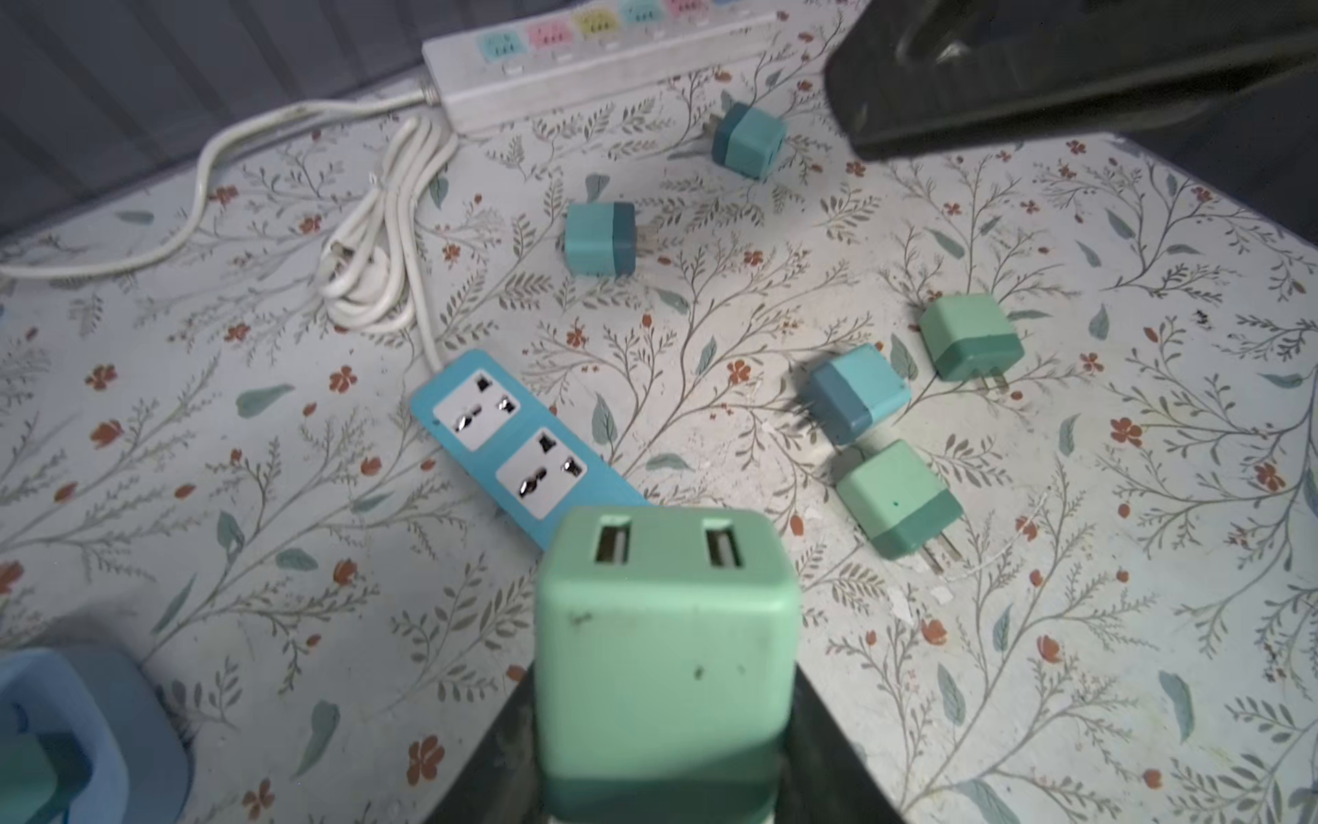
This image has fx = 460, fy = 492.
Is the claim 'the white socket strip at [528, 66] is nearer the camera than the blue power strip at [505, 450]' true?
no
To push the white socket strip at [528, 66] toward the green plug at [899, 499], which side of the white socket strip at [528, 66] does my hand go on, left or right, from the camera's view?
left
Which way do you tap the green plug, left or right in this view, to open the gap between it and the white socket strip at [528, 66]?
right
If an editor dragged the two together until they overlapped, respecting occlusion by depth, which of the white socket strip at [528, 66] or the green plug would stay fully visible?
the green plug
